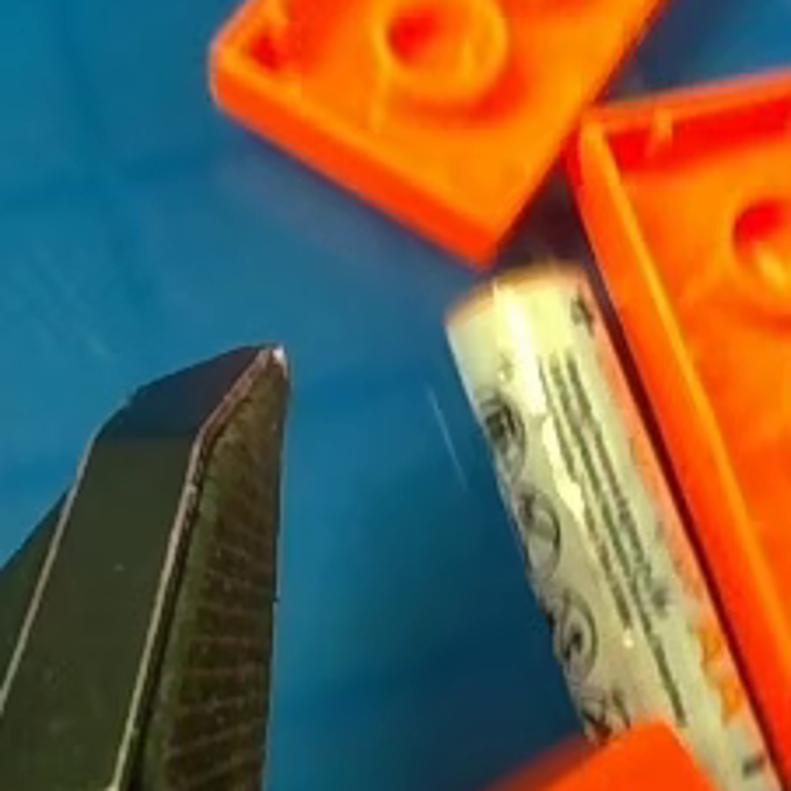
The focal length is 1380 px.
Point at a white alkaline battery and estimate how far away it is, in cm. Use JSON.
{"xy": [617, 575], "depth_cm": 11.9}
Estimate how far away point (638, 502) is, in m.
0.121
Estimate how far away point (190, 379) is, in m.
0.100
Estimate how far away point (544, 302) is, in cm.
12.7
